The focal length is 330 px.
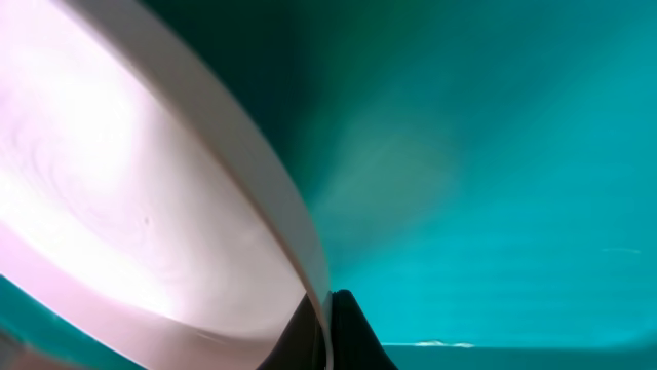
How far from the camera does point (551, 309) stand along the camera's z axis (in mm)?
174

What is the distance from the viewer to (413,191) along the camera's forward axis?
0.14 metres

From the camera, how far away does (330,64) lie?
0.11m

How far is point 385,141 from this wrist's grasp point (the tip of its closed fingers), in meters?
0.06

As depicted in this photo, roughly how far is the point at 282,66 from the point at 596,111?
4.09 inches

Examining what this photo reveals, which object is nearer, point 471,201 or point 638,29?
point 638,29

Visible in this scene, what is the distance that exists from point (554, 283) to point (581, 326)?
4.5 centimetres

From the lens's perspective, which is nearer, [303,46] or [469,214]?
[303,46]

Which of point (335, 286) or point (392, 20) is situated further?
point (335, 286)

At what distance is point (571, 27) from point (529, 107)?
25mm

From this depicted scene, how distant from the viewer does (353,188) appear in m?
0.14

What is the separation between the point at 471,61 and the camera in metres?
0.10

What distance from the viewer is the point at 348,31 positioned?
0.10 m

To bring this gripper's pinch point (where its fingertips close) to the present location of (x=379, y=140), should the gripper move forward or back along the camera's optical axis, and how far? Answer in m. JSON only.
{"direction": "forward", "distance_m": 0.027}

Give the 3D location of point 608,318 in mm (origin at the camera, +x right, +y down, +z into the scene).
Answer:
(147, 69, 174)

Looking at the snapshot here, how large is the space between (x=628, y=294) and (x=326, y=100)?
17.4 cm

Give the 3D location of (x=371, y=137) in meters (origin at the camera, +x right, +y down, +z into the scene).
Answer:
(0.015, -0.018, 0.122)

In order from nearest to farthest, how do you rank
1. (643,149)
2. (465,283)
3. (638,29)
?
1. (638,29)
2. (643,149)
3. (465,283)

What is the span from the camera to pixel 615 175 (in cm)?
12.2

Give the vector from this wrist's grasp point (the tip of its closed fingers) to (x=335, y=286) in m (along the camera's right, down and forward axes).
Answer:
(0.004, 0.020, 0.084)

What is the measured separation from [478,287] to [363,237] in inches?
2.65

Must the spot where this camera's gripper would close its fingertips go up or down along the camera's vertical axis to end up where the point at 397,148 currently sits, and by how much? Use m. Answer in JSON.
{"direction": "up", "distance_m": 0.048}

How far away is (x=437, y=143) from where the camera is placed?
121 mm

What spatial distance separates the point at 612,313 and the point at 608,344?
3.2cm

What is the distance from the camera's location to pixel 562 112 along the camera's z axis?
10.9 centimetres

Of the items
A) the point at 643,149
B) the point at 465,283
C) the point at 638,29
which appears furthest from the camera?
the point at 465,283

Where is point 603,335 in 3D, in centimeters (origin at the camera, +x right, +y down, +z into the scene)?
(15.2, 8.3, 18.3)
